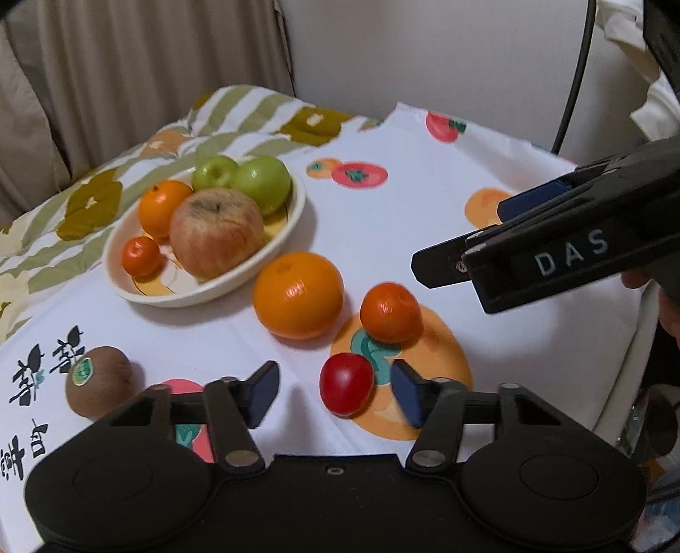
Distance of the small red fruit near (347, 383) from the lens? Measure in cm. Number only.
Answer:
16.7
Distance of the spot at (491, 282) from the lens? Measure in cm. Number only.
Answer:
9.6
Distance of the spot at (123, 169) from the lens? Measure in cm. Number only.
Answer:
70.4
Distance of the spot at (276, 291) from the lens? Measure in cm. Number only.
Answer:
18.7
